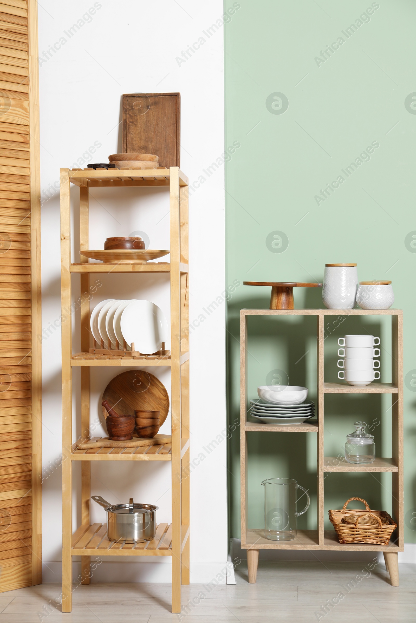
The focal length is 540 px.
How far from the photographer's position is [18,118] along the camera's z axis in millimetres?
2281

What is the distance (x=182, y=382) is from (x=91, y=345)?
0.43 meters

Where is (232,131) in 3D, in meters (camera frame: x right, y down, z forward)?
(0.12, -0.84, 2.55)

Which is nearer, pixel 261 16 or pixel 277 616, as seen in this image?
pixel 277 616

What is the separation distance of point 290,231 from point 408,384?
90 cm

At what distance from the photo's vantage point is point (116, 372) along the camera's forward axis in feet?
7.77

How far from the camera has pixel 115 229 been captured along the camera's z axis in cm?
237

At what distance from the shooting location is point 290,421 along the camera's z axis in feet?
7.43

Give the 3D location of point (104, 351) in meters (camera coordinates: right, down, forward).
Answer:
(-0.41, 0.16, 2.15)

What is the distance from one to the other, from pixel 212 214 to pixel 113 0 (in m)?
1.03

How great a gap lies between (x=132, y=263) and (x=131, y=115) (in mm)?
705

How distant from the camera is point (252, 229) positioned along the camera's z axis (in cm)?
255

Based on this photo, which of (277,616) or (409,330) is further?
(409,330)

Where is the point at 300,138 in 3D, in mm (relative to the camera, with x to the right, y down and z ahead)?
(429, -805, 2533)

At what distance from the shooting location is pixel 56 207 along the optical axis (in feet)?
7.74

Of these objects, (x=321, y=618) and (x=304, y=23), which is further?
(x=304, y=23)

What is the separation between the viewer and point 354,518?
2.25m

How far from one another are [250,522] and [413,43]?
2.34m

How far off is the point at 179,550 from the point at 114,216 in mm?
1378

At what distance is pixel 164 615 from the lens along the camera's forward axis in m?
2.03

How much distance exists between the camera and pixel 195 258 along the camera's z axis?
2.34 m
